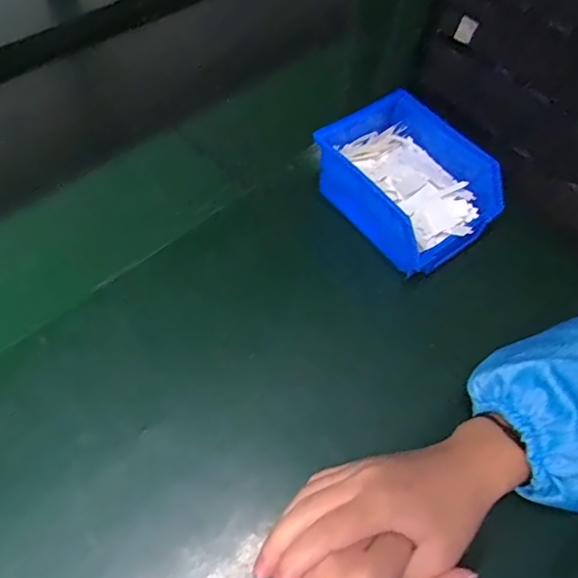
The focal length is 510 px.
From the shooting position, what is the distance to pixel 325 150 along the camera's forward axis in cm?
43.7

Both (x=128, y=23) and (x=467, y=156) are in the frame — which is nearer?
(x=467, y=156)

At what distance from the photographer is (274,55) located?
57.6cm

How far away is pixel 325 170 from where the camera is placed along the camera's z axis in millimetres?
450

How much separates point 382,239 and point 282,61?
0.266m

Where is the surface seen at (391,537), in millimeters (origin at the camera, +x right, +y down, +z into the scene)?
(58, 140, 290)

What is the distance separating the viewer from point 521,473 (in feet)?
1.035

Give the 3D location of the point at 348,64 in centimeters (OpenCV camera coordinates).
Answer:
(5.8, -21.9, 50.0)

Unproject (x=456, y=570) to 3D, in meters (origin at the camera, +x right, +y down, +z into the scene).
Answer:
(0.093, 0.157, 0.287)

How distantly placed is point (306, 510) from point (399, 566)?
0.194ft

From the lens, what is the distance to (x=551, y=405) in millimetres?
318

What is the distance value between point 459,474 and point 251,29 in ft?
1.792

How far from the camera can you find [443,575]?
11.25 inches

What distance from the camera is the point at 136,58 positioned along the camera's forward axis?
64.5cm

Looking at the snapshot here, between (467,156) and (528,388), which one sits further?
(467,156)

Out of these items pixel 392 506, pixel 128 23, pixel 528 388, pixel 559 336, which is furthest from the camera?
pixel 128 23

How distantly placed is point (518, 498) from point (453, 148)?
0.280m

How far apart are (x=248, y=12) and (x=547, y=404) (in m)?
0.572

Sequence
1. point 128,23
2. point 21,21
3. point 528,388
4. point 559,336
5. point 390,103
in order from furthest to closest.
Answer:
1. point 21,21
2. point 128,23
3. point 390,103
4. point 559,336
5. point 528,388

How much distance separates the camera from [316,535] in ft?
0.932

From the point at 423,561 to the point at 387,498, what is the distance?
0.040 m

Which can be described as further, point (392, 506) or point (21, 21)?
point (21, 21)

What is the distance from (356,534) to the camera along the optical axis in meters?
0.284
